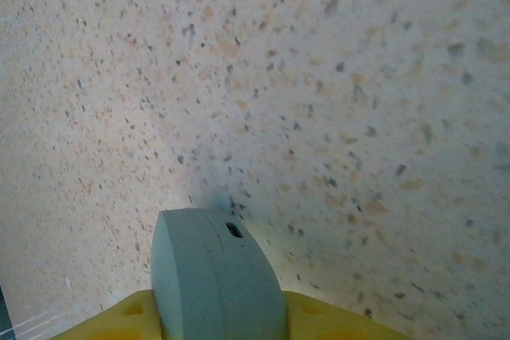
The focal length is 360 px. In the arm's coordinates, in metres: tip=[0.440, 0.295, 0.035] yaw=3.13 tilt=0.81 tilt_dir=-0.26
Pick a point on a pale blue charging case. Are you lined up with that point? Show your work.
Pale blue charging case: pixel (217, 296)
Spot straight below the gripper: (278, 280)
Error right in the picture ~ 0.012 m (measured in the arm's xy plane; from this camera angle, the point appears left of the landing spot)
Error up in the picture ~ 0.018 m (measured in the arm's xy plane; from this camera angle, the point appears below the landing spot)
Picture right, in the arm's axes = (cos(yaw), sin(yaw)) = (cos(3.13), sin(3.13)) = (-1.000, 0.012)
Picture up, in the arm's axes = (-sin(yaw), cos(yaw)) = (-0.012, -1.000)
Move = error right * picture right + error up * picture up = 0.012 * (-1.000, 0.012) + 0.018 * (-0.012, -1.000) = (-0.012, -0.018) m
Goal = tip + move = (0.440, 0.295) + (-0.012, -0.018) = (0.428, 0.277) m
Length of the move = sqrt((-0.012)**2 + (-0.018)**2) = 0.022 m
Lined up (within 0.02 m)? 0.022 >= 0.02, so no
